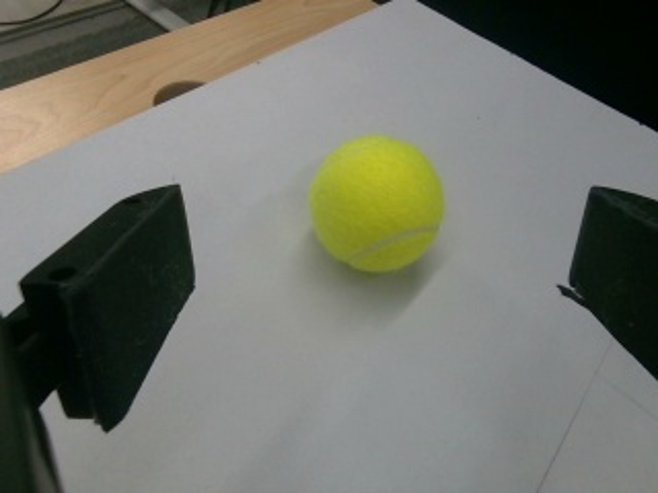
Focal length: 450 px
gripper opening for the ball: 0.062 metres
